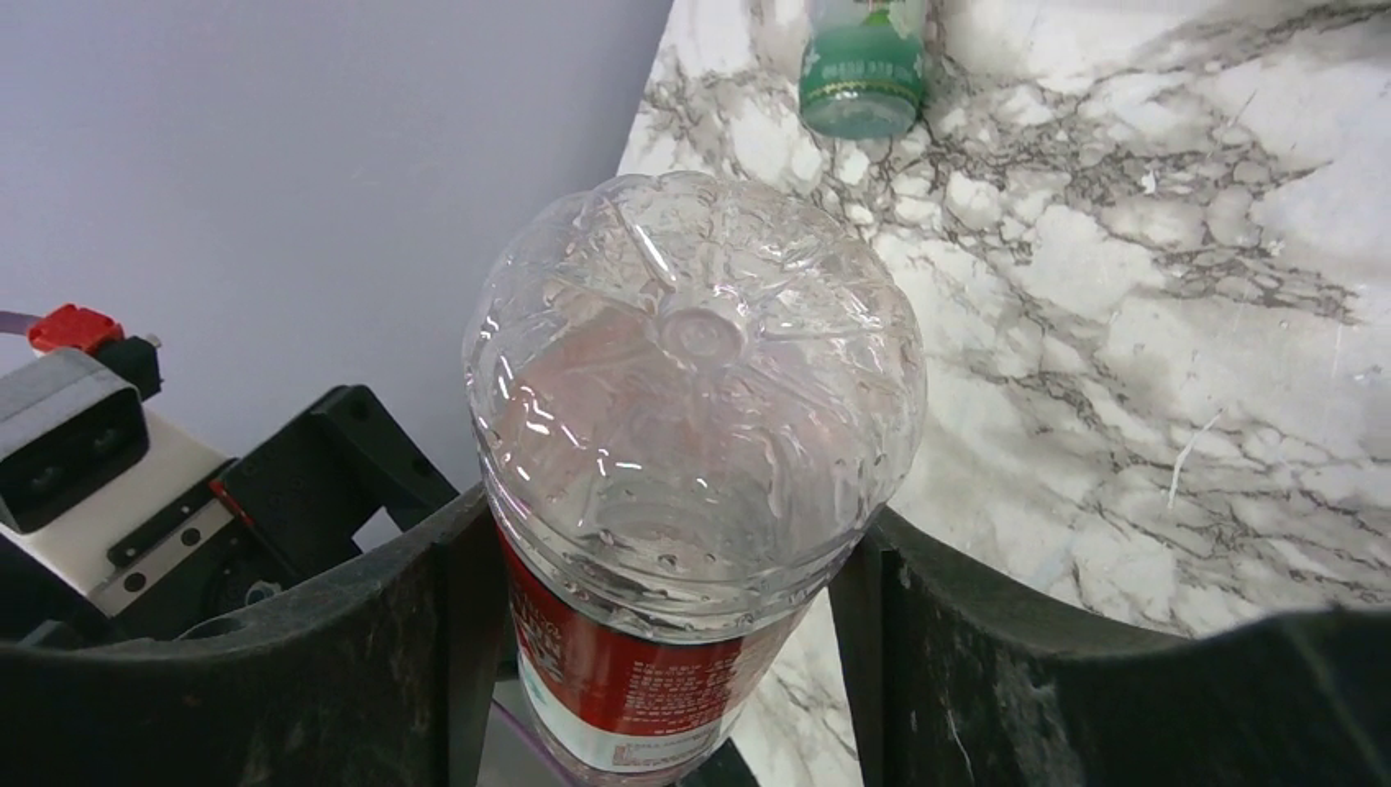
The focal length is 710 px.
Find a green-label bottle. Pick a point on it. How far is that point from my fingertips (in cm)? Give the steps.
Where the fingertips would meet: pixel (668, 486), depth ≈ 14.9 cm
Green-label bottle: pixel (861, 58), depth ≈ 35.5 cm
Forward = object depth - fingertip depth = 35.5 - 14.9 = 20.6 cm
Right of the fingertips ≈ 8.8 cm
Down from the fingertips ≈ -18.9 cm
Straight-line distance = √(forward² + right² + down²) = √(20.6² + 8.8² + (-18.9)²) = 29.3 cm
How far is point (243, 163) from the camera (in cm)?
56.5
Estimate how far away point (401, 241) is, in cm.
65.0
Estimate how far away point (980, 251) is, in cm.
35.6
